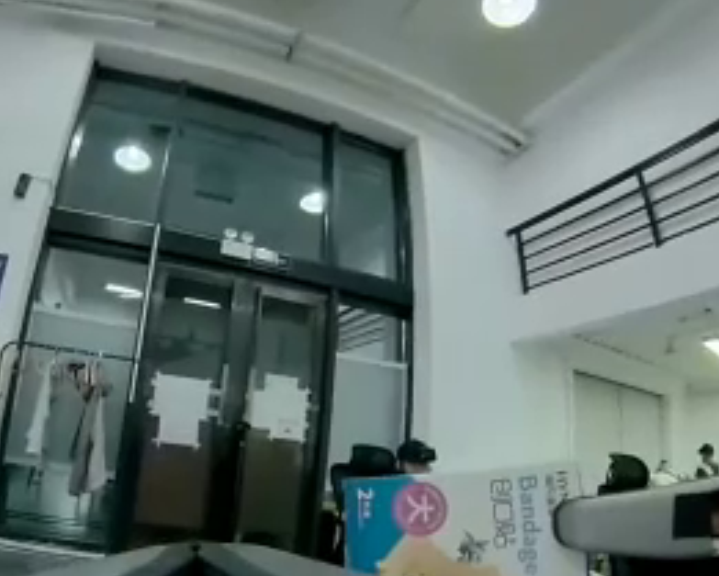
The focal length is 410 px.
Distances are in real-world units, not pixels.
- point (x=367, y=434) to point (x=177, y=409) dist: 167 cm
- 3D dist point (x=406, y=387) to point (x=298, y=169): 230 cm
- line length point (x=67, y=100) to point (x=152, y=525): 344 cm
